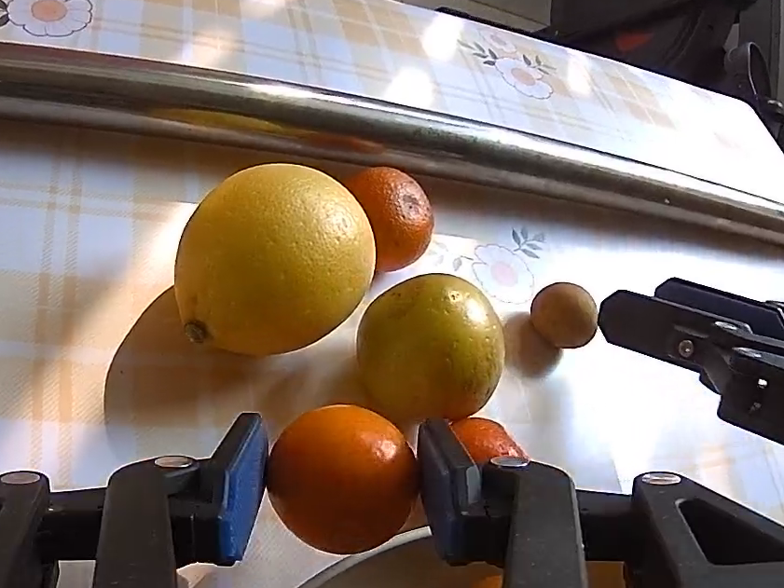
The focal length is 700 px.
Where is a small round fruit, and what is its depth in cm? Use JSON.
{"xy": [343, 471], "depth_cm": 13.0}
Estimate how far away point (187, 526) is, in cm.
9.6
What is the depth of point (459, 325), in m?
0.201
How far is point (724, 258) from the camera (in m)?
0.369
